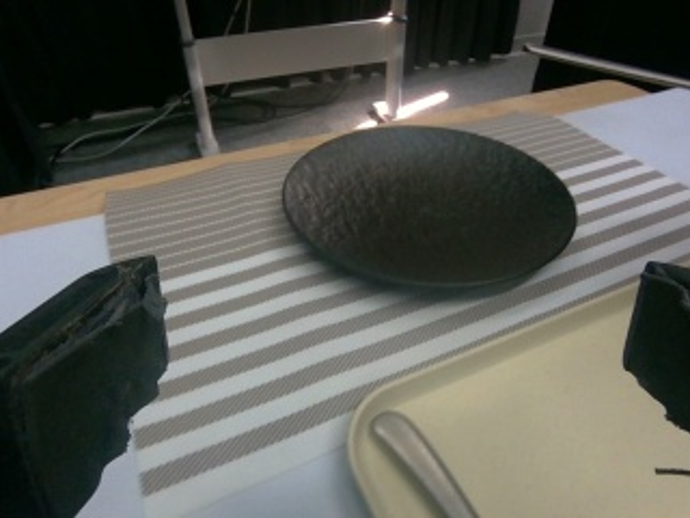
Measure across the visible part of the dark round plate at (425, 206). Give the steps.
Actual span: about 20.2 cm
Edge pixels: (285, 207), (574, 207)
Span in the image = 574 - 285 = 289 px
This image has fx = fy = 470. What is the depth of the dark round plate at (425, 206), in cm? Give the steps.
Distance = focal length * actual span / span in the image = 470 * 20.2 / 289 = 32.9 cm
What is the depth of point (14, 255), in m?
0.317
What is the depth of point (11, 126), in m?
1.258
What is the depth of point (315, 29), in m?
1.624
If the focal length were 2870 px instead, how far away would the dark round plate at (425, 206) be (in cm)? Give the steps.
Distance = focal length * actual span / span in the image = 2870 * 20.2 / 289 = 200.6 cm
